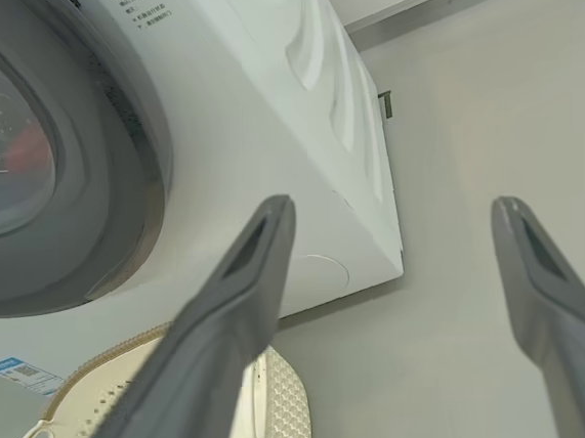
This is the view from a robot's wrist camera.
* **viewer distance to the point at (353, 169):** 0.55m
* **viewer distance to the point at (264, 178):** 0.48m
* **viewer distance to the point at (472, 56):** 0.83m
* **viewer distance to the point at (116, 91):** 0.36m
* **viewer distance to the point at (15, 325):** 0.65m
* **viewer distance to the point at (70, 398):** 0.62m
